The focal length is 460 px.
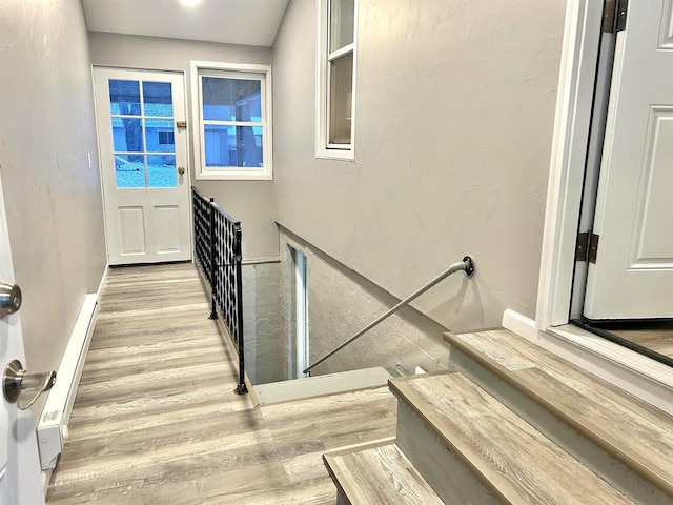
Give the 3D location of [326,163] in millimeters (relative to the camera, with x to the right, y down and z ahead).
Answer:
(-81, -722, 3756)

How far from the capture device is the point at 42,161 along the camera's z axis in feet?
6.71

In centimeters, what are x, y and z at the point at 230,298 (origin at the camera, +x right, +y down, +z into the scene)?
(-64, 28, 280)

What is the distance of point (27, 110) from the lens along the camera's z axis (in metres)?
1.89

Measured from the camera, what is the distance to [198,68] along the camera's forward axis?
4965 millimetres

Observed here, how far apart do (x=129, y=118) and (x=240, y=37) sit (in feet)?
4.73

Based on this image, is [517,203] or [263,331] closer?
[517,203]

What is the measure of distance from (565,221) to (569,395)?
0.58m

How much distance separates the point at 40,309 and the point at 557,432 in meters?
1.85

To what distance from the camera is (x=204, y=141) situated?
5148 millimetres

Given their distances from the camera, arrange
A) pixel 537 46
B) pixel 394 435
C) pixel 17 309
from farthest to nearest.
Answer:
pixel 394 435 → pixel 537 46 → pixel 17 309

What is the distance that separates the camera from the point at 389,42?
262 cm

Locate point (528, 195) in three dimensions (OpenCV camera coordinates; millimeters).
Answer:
(709, -212, 1709)

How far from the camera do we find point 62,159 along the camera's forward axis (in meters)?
2.54

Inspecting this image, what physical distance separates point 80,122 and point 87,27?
64.9 inches

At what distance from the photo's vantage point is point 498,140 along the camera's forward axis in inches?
72.1

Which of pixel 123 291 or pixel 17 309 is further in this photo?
pixel 123 291

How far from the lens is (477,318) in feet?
6.63

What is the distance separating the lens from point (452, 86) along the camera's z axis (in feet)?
6.88

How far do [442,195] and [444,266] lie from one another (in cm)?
35

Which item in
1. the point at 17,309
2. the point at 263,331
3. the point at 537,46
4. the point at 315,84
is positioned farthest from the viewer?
the point at 263,331

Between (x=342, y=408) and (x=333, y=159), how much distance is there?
1.99 m
